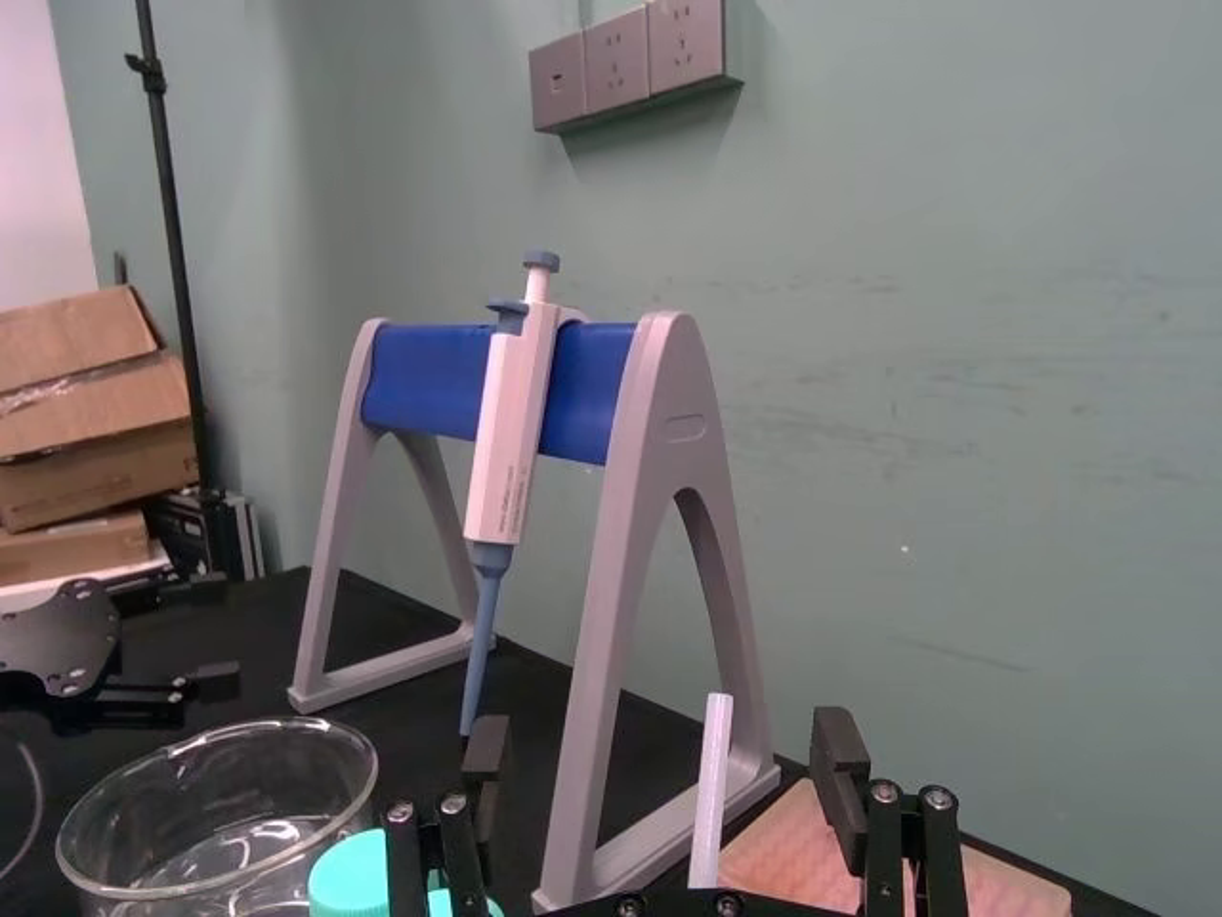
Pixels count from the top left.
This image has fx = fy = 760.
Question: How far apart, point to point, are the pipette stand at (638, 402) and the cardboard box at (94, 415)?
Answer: Straight line: 1.626 meters.

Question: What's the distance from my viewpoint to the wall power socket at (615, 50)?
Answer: That's 0.753 meters.

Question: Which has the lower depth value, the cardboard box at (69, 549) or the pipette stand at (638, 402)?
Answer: the pipette stand

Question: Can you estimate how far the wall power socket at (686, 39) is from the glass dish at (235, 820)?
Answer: 0.708 meters

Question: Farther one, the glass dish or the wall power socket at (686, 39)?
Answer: My answer is the wall power socket.

